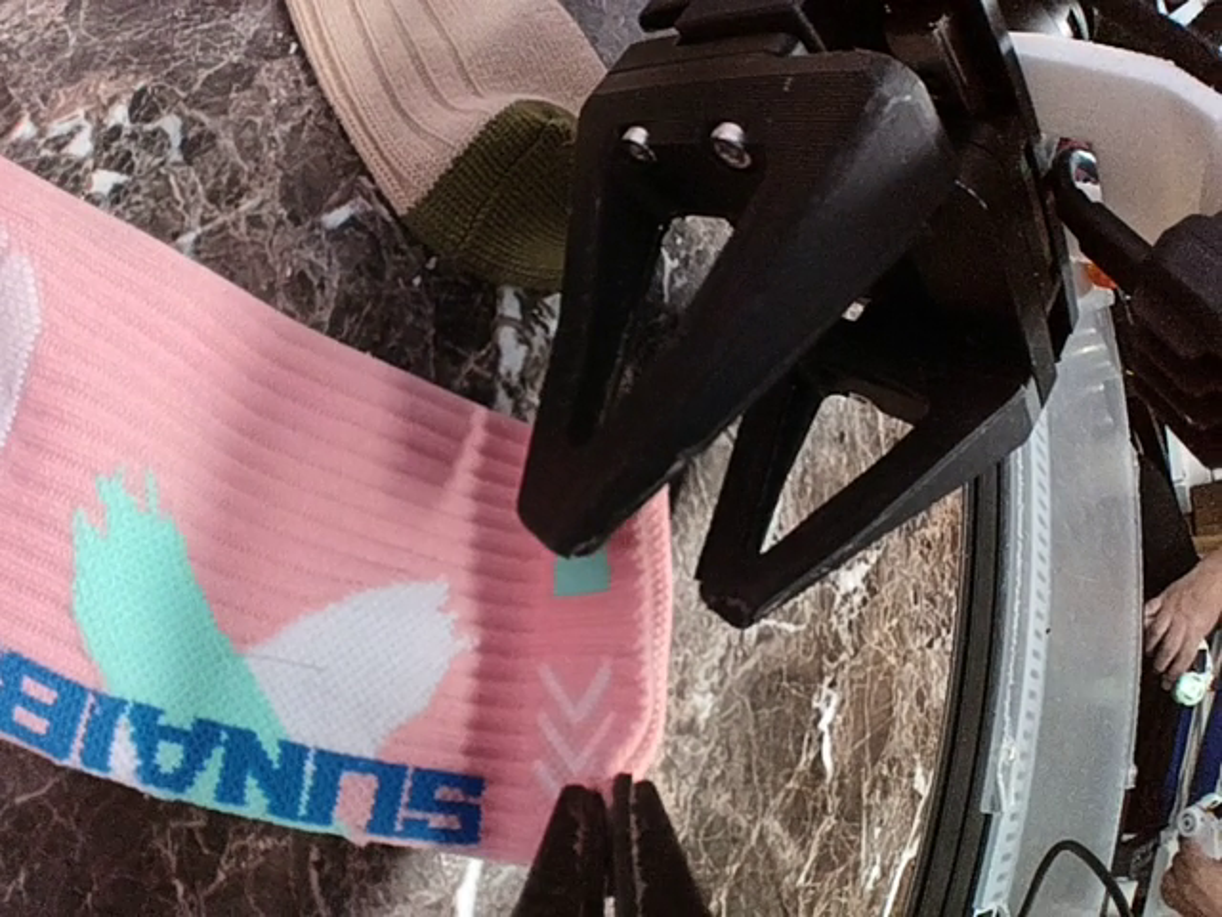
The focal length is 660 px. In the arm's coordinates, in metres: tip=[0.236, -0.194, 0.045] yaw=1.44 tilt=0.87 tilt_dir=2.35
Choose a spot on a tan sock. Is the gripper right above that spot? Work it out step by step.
Tan sock: at (455, 96)
Spot straight below the gripper: (552, 786)
Gap right in the picture ≈ -0.023 m
Gap up in the picture ≈ 0.143 m
Picture right, in the arm's axes = (cos(yaw), sin(yaw)) = (cos(1.44), sin(1.44)) = (0.130, 0.991)
Picture up, in the arm's axes = (-sin(yaw), cos(yaw)) = (-0.991, 0.130)
Move = gap right × picture right + gap up × picture up = -0.023 × (0.130, 0.991) + 0.143 × (-0.991, 0.130) = (-0.145, -0.004) m
New position = tip + move = (0.236, -0.194) + (-0.145, -0.004) = (0.091, -0.198) m
Length of the move = √((-0.145)² + (-0.004)²) = 0.145 m
Lined up (within 0.02 m)? 0.145 ≥ 0.02, so no
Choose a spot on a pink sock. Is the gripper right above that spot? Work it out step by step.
Pink sock: at (287, 610)
Spot straight below the gripper: (552, 786)
Gap right in the picture ≈ -0.044 m
Gap up in the picture ≈ 0.031 m
Picture right, in the arm's axes = (cos(yaw), sin(yaw)) = (cos(1.44), sin(1.44)) = (0.130, 0.991)
Picture up, in the arm's axes = (-sin(yaw), cos(yaw)) = (-0.991, 0.130)
Move = gap right × picture right + gap up × picture up = -0.044 × (0.130, 0.991) + 0.031 × (-0.991, 0.130) = (-0.036, -0.040) m
New position = tip + move = (0.236, -0.194) + (-0.036, -0.040) = (0.200, -0.234) m
Length of the move = √((-0.036)² + (-0.040)²) = 0.054 m
Lined up (within 0.02 m)? 0.054 ≥ 0.02, so no
